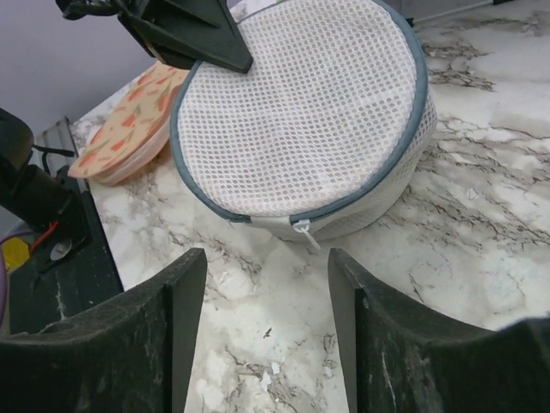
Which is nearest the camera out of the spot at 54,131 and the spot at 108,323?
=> The spot at 108,323
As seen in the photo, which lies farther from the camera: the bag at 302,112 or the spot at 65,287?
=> The spot at 65,287
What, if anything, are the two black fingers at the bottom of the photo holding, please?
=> Nothing, they're open and empty
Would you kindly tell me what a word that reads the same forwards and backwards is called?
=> It is called a palindrome.
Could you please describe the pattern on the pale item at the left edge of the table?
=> It has orange-red shapes scattered over a light peach background.
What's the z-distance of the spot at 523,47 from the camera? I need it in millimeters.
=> 343 millimeters
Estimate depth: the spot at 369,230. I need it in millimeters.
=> 292 millimeters
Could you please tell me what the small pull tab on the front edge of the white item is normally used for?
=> Opening and closing a zip
